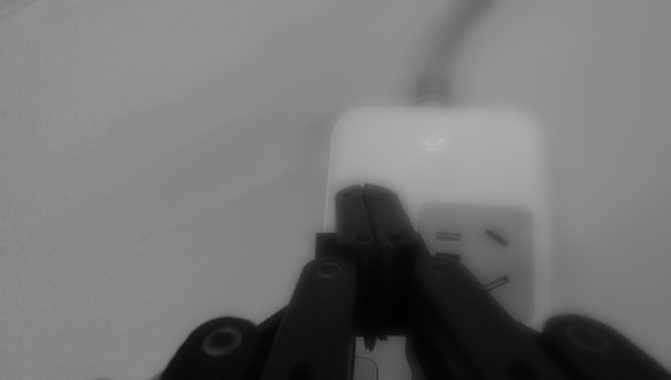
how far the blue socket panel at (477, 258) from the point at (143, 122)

16.5 centimeters

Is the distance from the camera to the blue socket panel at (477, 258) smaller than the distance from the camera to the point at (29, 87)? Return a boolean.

True

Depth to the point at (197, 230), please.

15.6 centimeters

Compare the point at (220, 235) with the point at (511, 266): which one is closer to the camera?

The point at (511, 266)

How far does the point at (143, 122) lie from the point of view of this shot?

17.2 centimeters

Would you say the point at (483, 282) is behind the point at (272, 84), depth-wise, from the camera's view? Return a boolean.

False

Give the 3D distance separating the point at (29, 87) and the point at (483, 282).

24.7 centimeters

